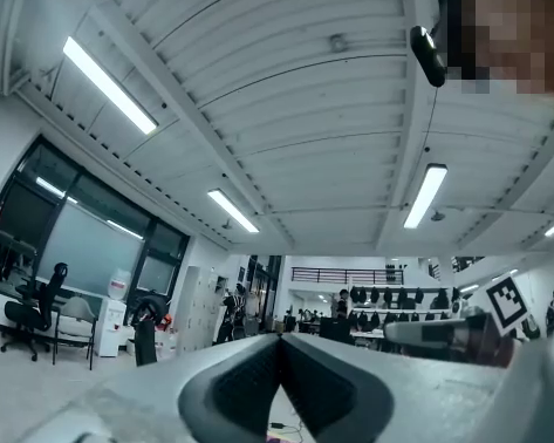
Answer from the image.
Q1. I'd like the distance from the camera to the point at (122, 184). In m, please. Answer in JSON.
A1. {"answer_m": 2.341}

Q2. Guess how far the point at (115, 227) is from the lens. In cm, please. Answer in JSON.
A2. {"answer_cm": 239.8}

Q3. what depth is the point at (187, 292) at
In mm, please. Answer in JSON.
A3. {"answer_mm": 3046}

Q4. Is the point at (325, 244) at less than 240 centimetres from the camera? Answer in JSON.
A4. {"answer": false}

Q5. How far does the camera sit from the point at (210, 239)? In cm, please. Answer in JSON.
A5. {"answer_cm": 409.2}

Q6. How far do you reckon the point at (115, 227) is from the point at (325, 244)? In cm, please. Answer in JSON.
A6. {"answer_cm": 409.7}

